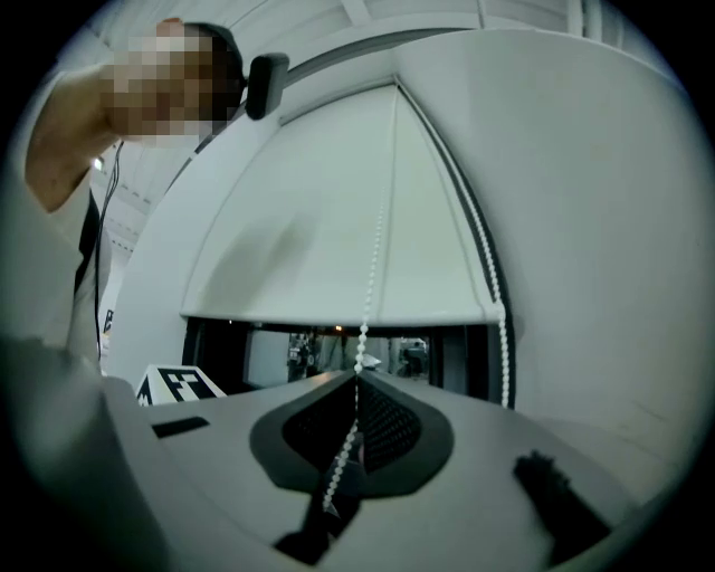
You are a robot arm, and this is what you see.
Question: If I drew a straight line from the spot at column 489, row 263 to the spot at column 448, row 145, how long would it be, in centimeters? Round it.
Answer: Roughly 29 centimetres.

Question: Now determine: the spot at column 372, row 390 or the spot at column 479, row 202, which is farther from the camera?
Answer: It would be the spot at column 479, row 202.

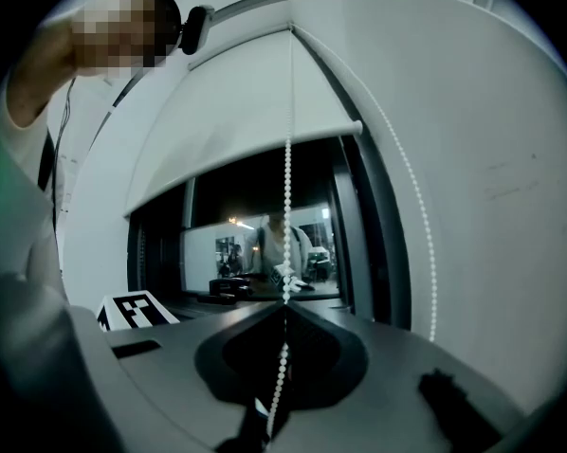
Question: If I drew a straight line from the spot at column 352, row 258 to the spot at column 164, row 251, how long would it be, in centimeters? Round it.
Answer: Roughly 66 centimetres.

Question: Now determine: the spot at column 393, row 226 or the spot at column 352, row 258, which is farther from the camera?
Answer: It would be the spot at column 352, row 258.

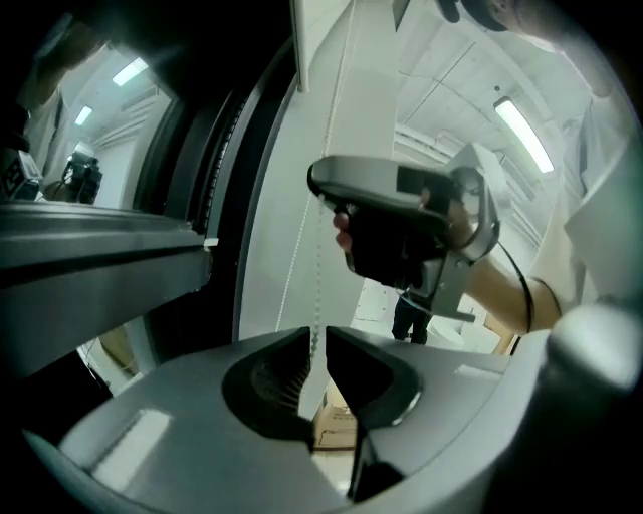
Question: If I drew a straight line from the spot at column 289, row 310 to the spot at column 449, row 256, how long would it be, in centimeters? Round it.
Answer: Roughly 28 centimetres.

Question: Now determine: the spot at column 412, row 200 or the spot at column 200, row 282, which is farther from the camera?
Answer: It would be the spot at column 200, row 282.

